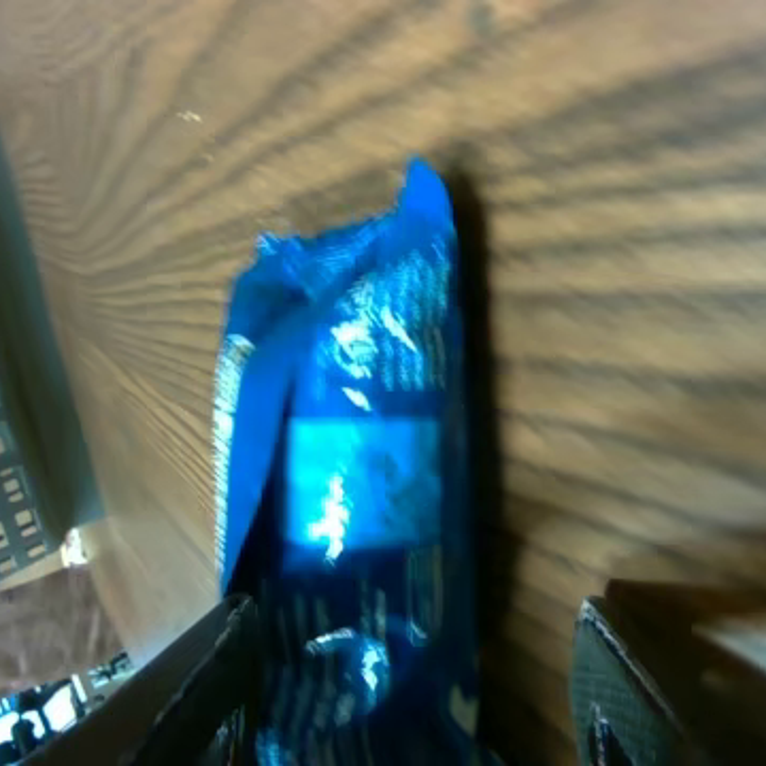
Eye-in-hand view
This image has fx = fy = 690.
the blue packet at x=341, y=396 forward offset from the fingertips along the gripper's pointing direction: 0.02 m
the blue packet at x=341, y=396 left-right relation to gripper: left
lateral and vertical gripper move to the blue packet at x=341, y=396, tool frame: 0.01 m left / 0.03 m up
